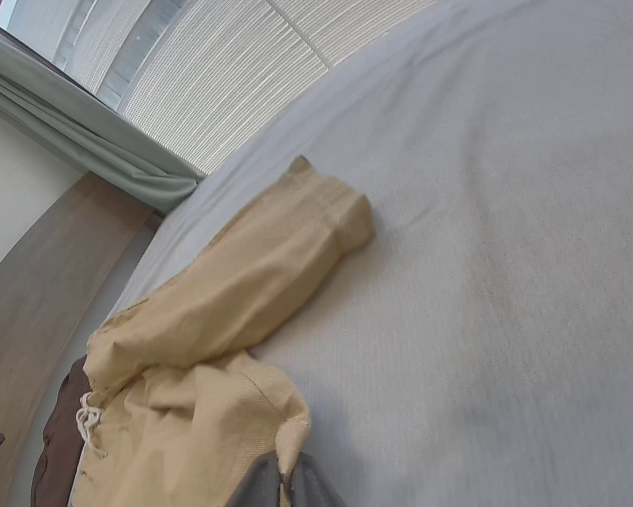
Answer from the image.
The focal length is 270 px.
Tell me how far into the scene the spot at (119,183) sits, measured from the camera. 42.3 inches.
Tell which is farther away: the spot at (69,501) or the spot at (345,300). The spot at (69,501).
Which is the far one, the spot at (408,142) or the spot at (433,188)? The spot at (408,142).
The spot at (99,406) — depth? 11.0 inches.
